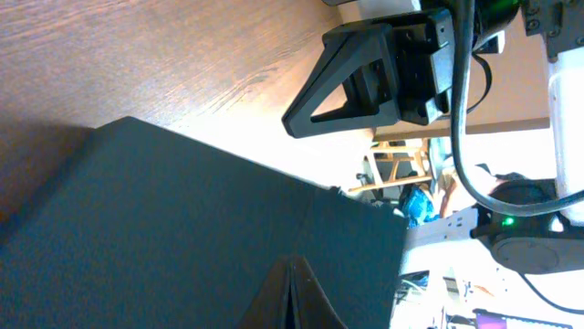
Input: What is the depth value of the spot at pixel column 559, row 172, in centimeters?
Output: 27.1 centimeters
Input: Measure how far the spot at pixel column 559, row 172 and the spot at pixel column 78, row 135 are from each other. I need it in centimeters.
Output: 47.3 centimeters
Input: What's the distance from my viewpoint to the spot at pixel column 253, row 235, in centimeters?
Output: 19.4 centimeters
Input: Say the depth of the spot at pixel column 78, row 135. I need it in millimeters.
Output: 306 millimeters
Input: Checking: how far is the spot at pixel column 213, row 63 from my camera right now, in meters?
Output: 0.450 meters
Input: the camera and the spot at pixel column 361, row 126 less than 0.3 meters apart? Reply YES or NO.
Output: YES
